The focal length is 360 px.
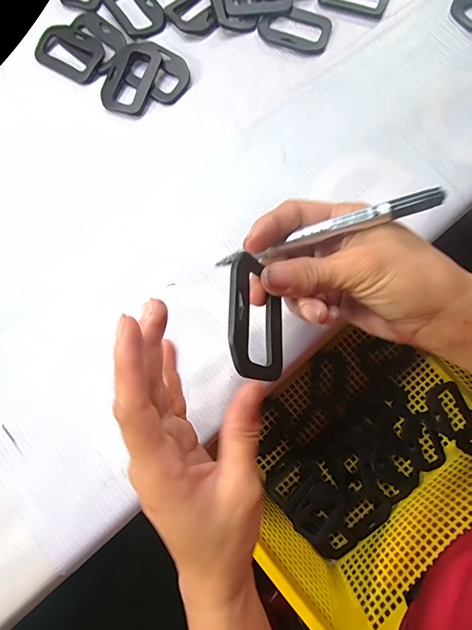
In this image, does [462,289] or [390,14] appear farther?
[390,14]

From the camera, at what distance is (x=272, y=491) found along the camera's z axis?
1.314 feet

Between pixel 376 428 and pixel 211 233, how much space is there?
0.974ft

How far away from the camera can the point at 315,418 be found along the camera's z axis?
16.29 inches

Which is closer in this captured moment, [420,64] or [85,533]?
[85,533]

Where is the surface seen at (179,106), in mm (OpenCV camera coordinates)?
(-48, -178, 303)

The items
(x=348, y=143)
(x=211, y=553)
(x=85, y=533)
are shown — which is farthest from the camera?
(x=348, y=143)

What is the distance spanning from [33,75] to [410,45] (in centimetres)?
33.0

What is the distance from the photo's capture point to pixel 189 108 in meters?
0.303

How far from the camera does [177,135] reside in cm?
30.1

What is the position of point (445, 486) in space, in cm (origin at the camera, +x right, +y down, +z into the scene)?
(21.9, 17.9, 37.2)

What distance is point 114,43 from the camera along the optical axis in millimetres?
312

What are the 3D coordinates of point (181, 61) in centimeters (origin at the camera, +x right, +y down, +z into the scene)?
(-4.6, -21.5, 30.2)

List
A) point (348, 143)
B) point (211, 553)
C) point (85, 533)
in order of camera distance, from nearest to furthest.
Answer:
point (211, 553) < point (85, 533) < point (348, 143)

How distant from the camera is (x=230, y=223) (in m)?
0.281

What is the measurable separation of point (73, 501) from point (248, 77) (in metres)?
0.359

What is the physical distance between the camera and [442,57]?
30.8 cm

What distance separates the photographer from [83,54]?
0.309 m

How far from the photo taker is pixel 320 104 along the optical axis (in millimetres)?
300

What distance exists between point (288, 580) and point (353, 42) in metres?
0.468

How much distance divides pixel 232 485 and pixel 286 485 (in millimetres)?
263

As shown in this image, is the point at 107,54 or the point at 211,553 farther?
the point at 107,54

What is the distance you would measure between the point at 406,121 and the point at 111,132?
0.247 m
